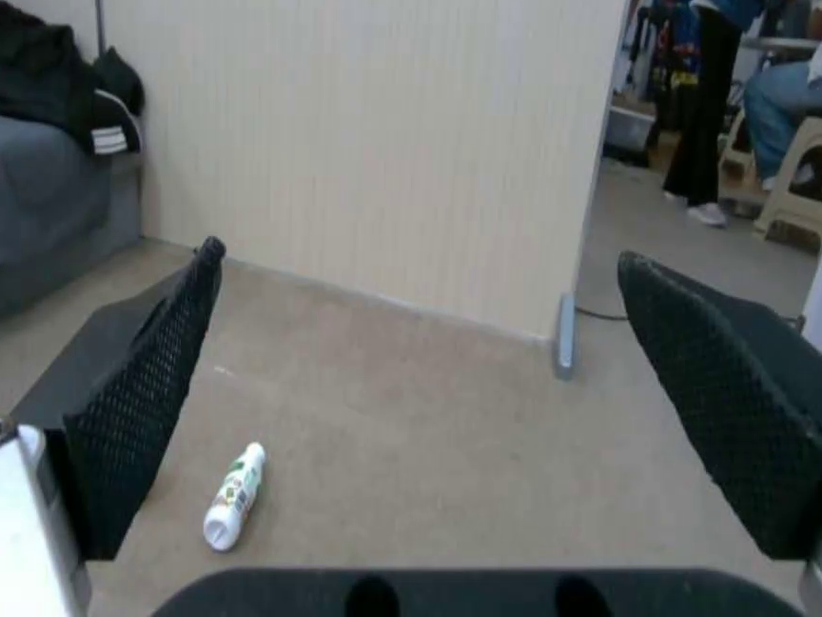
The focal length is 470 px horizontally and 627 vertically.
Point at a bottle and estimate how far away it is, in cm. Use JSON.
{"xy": [235, 497], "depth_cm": 63.2}
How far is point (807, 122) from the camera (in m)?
2.072
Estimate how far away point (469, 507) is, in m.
0.722
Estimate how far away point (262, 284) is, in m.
1.226
